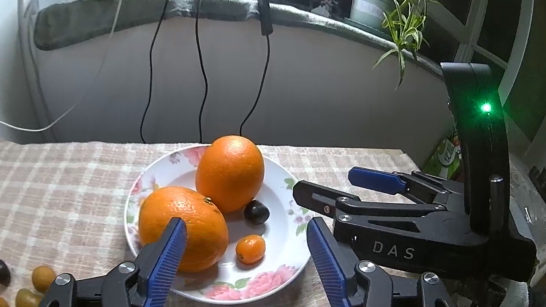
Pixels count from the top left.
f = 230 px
The kumquat at 250,249 narrower than 65 mm? Yes or no?
Yes
Looking through the camera, how would the kumquat at 250,249 have to move, left/right, up/down and forward/back, to end up at the plate at 282,282? I need it in millimeters.
24 to the right, 18 down, 28 back
